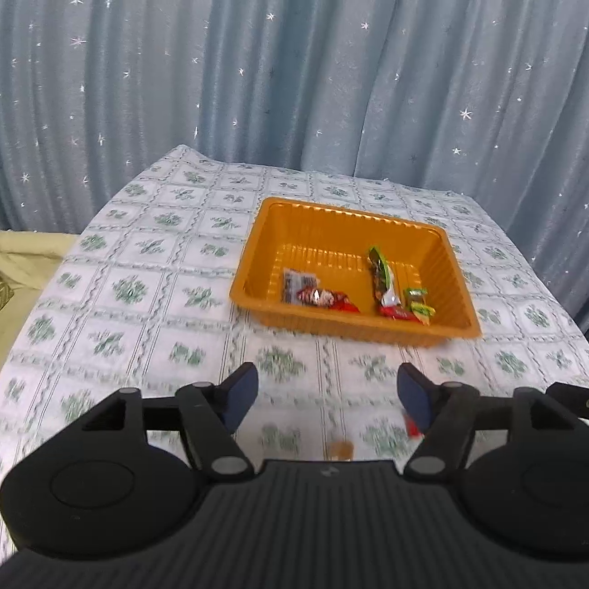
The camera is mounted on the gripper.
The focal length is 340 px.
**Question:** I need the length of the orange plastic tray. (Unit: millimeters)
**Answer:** 276 mm

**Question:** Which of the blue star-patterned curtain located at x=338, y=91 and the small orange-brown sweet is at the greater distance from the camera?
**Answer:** The blue star-patterned curtain

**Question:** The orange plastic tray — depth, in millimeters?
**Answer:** 487 mm

